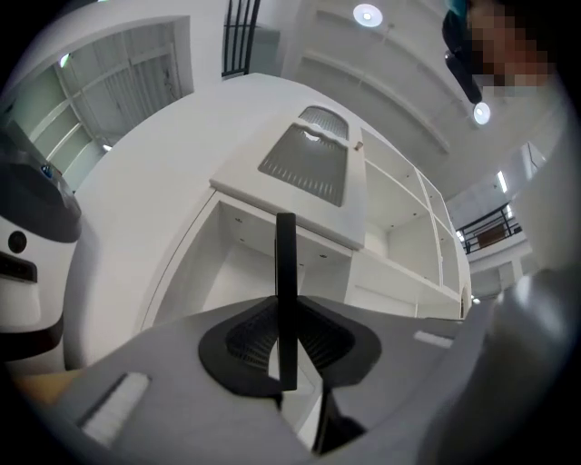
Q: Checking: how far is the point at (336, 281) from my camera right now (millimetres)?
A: approx. 245 millimetres
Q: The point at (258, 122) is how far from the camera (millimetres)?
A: approx. 706 millimetres
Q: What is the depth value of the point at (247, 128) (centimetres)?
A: approx. 65.8 centimetres
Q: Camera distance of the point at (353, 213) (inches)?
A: approx. 9.8 inches
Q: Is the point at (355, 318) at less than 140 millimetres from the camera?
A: yes
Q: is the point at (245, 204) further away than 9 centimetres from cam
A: yes
